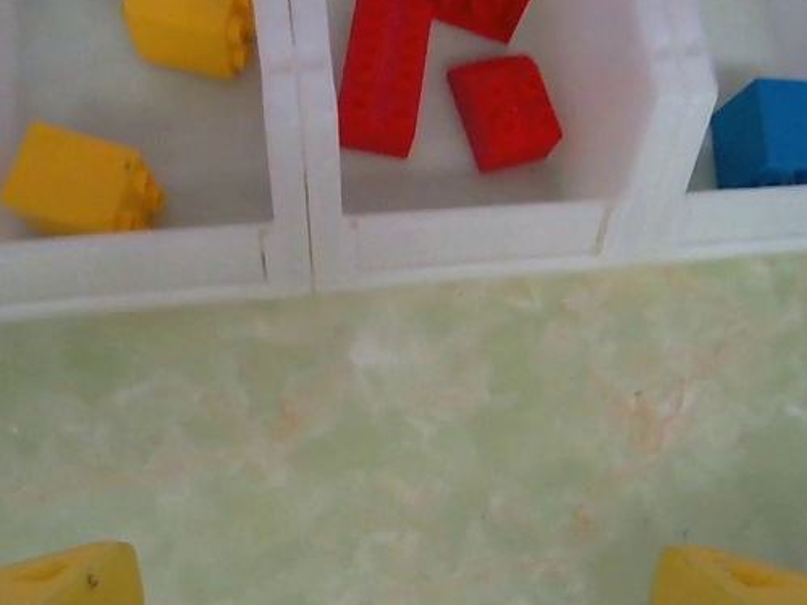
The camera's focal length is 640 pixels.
Compared with the red two-stud brick seen at (502,96), which side is the blue lego seen at (773,128) on in the image, left or right?

right

the move from the yellow brick seen at (73,183) to the red two-stud brick seen at (502,96) in camera left/right, up/down, forward/back? I need it in centimeters. Positive means right and up and forward.

15.4, 4.3, 3.4

Looking at this image, if the gripper moves 10 cm forward, will the fingertips travel beyond the blue lego seen at (773,128)? True or false?

false

